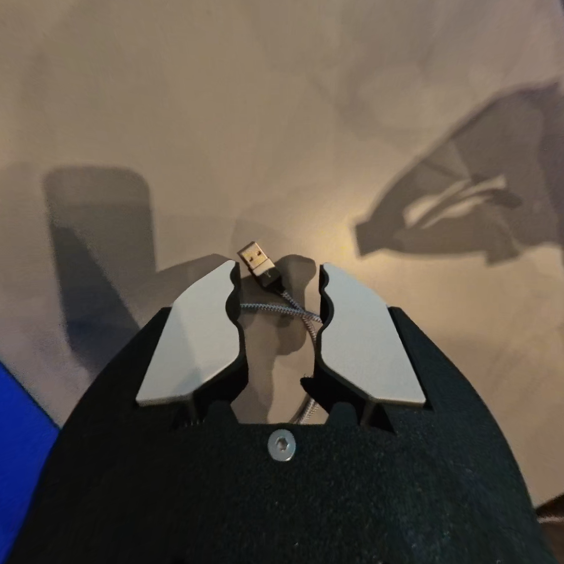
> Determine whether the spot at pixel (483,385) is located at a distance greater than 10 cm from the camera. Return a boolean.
True
